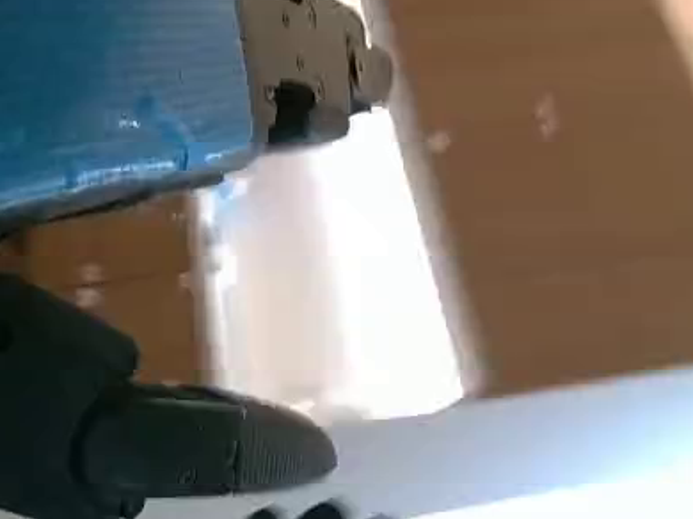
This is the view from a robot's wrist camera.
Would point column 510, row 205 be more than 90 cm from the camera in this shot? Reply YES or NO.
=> YES.
